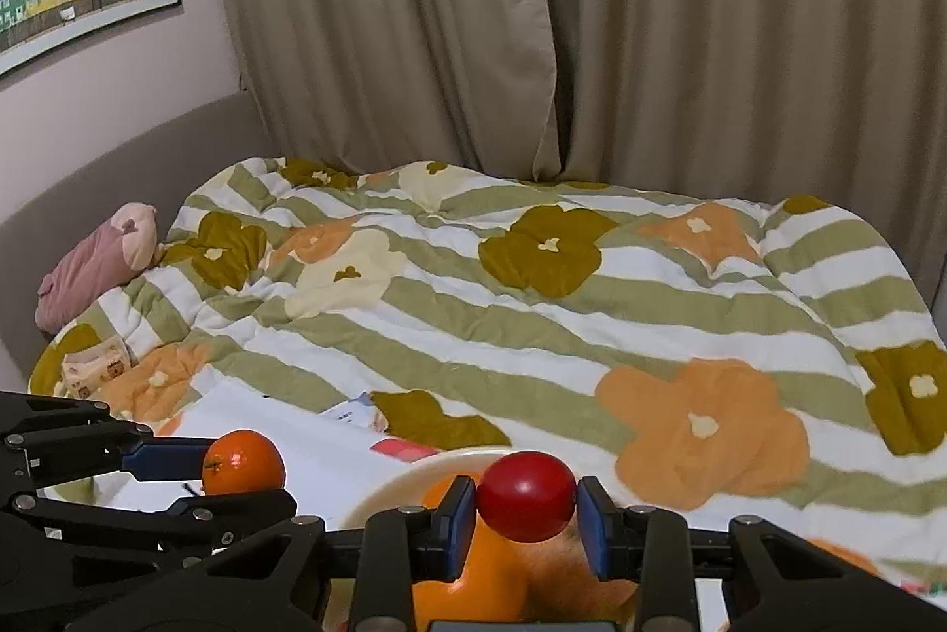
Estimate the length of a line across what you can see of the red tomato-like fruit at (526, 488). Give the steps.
Actual size ≈ 2.7 cm
Opposite edges: (526, 451), (526, 543)
Apparent size = 543 - 451 = 92 px
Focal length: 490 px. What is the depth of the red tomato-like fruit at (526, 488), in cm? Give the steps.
Distance = focal length · actual size / apparent size = 490 · 2.7 / 92 = 14.4 cm
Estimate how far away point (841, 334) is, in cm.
70.3
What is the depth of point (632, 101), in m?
1.030
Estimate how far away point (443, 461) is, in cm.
30.9
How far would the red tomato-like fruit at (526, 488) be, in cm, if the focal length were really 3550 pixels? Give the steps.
Distance = focal length · actual size / apparent size = 3550 · 2.7 / 92 = 104.2 cm
